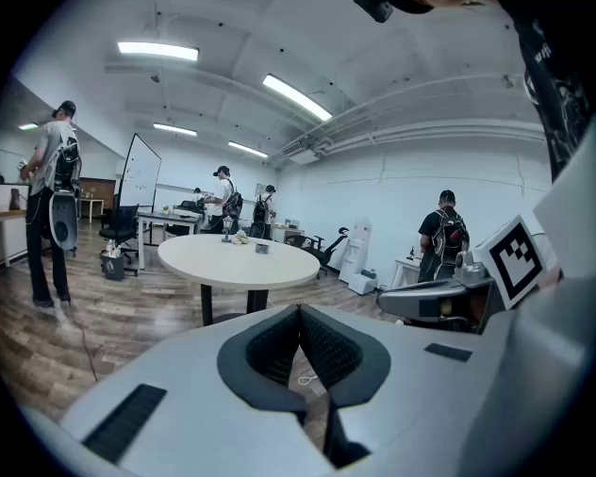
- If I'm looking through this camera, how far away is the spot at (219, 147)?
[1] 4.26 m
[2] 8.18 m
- [1]
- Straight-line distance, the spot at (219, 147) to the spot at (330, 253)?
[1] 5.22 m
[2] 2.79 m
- [1]
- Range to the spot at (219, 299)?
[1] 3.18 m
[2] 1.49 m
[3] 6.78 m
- [2]
